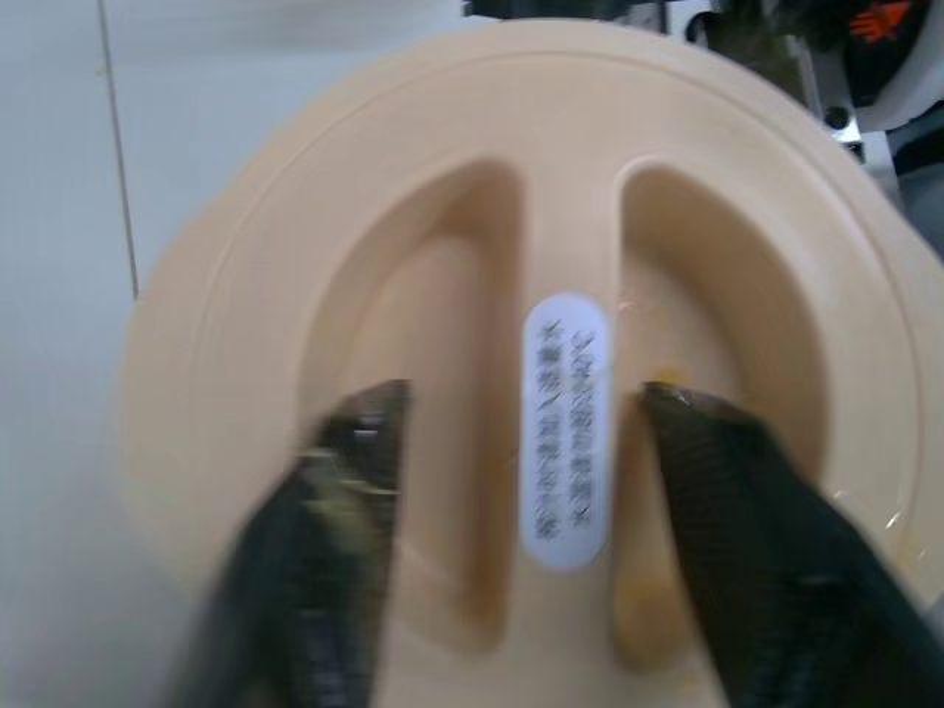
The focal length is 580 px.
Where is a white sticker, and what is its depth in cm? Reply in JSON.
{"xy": [565, 368], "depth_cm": 9.1}
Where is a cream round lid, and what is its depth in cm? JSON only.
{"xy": [516, 180], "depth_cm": 9.9}
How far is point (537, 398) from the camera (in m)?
0.090
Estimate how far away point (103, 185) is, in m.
0.260
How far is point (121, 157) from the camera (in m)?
0.261
